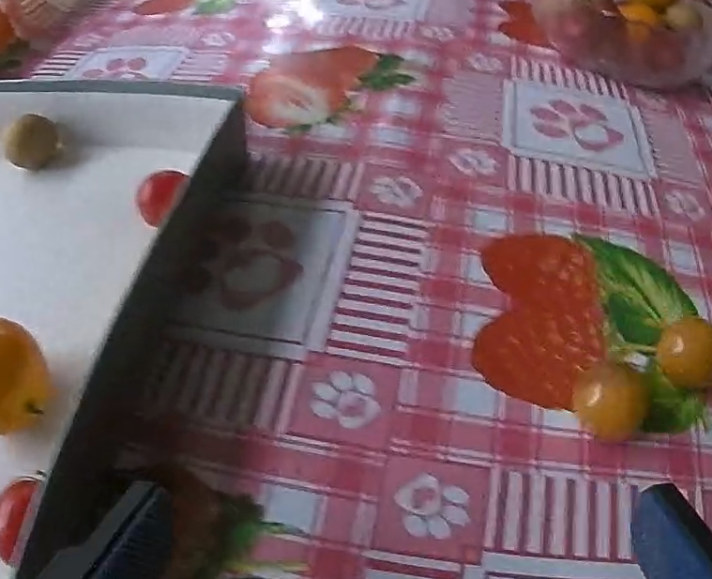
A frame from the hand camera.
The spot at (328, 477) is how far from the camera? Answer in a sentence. The estimated depth of the spot at (328, 477) from the camera is 6.1 in.
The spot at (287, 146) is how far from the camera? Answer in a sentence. The estimated depth of the spot at (287, 146) from the camera is 9.8 in.
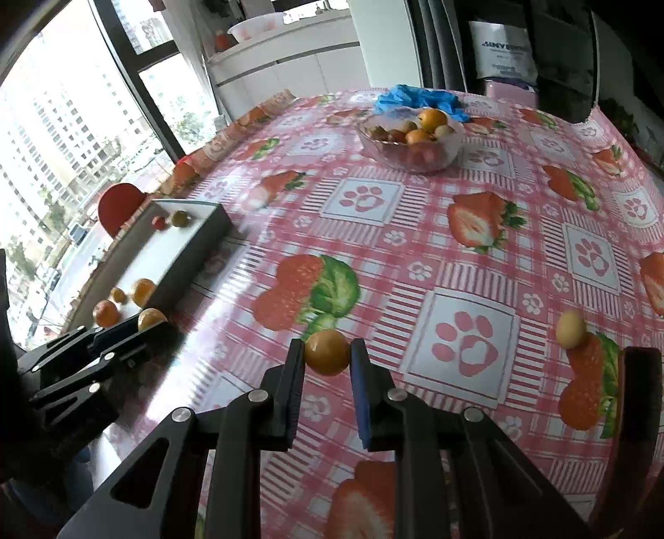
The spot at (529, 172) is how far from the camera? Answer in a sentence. The estimated depth of the spot at (529, 172) from the camera is 8.5 in.
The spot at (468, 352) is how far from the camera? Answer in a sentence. The estimated depth of the spot at (468, 352) from the camera is 5.6 in.
